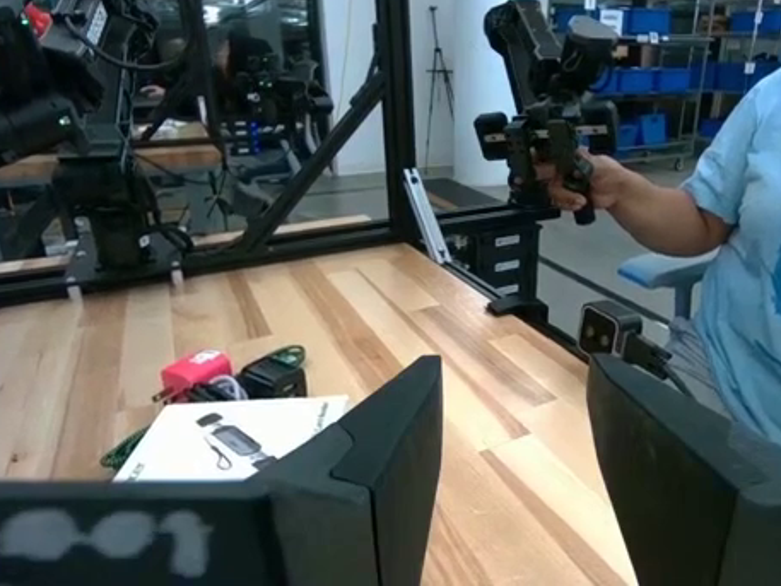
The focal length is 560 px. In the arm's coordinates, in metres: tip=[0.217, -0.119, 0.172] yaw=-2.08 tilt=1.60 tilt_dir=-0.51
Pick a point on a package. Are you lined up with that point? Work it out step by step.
Package: pixel (211, 441)
Going straight down, the gripper lands: below the image
Error right in the image: about -0.157 m
Error up in the image: about 0.163 m
Image right, in the arm's axes = (cos(yaw), sin(yaw)) = (cos(-2.08), sin(-2.08)) = (-0.487, -0.873)
Image up, in the arm's axes = (-sin(yaw), cos(yaw)) = (0.873, -0.487)
Move = error right * image right + error up * image up = -0.157 * (-0.487, -0.873) + 0.163 * (0.873, -0.487) = (0.219, 0.058) m
New position = tip + move = (0.217, -0.119) + (0.219, 0.058) = (0.436, -0.061) m
Distance to move = sqrt(0.219^2 + 0.058^2) = 0.227 m
Lined up (within 0.02 m)? 0.227 >= 0.02, so no
